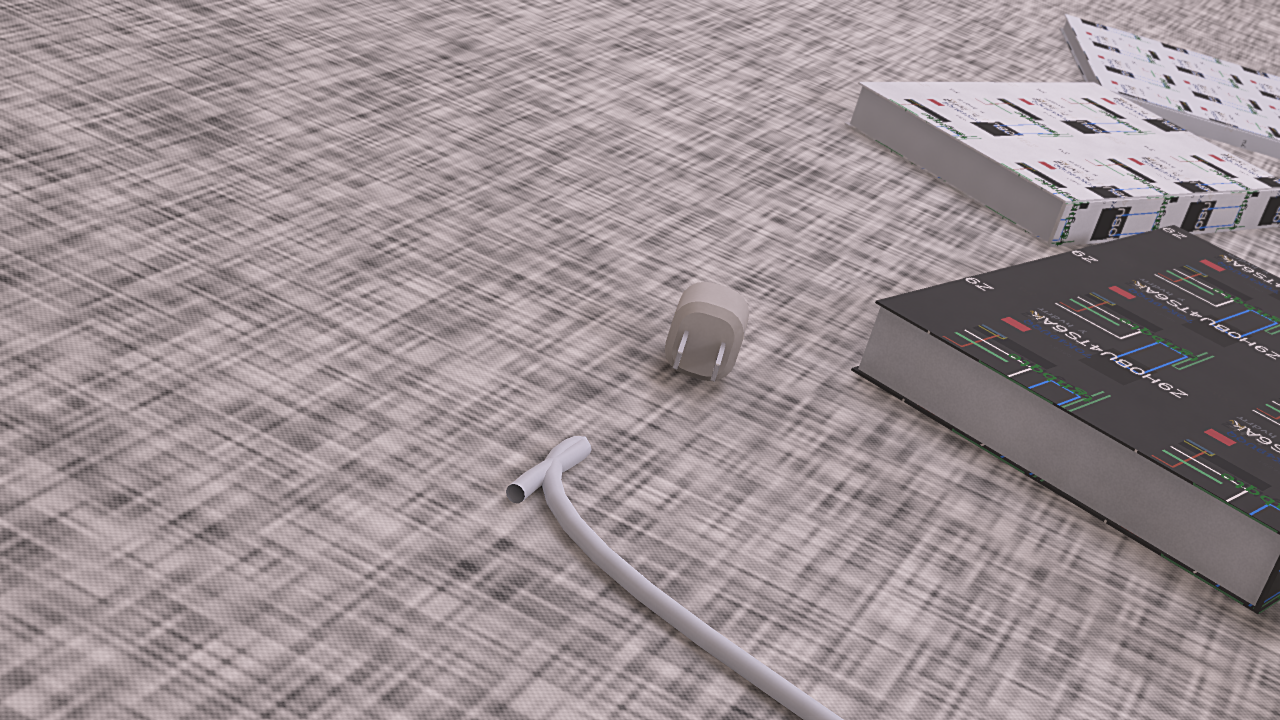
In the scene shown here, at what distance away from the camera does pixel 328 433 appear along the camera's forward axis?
1.845 ft

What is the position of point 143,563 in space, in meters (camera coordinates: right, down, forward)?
(-0.120, 0.049, 0.481)

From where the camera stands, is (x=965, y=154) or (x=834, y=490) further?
(x=965, y=154)

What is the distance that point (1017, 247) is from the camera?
0.875 metres

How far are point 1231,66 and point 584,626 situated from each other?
0.909 meters

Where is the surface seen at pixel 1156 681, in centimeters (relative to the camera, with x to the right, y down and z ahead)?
(14.7, 9.1, 56.5)

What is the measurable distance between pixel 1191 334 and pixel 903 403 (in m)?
0.133

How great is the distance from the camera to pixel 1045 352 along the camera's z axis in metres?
0.692

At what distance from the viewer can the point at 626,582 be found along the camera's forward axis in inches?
20.78

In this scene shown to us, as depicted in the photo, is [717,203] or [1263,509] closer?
[1263,509]

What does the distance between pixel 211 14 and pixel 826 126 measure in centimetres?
29.5

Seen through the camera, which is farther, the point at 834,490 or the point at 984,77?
the point at 984,77

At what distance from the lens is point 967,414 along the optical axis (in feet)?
2.225

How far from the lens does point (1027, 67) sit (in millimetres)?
1177

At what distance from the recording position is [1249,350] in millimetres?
752

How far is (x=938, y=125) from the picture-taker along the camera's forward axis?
0.931 meters

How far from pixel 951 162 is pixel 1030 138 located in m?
0.053

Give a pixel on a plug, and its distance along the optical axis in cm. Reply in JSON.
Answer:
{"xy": [707, 331], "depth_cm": 65.2}
